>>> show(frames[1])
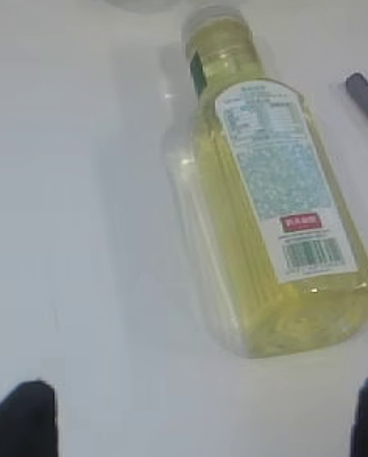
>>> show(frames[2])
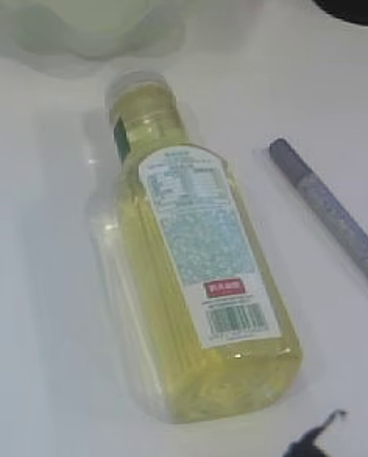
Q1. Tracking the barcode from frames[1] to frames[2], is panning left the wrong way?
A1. no

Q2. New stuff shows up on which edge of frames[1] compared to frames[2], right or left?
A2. left

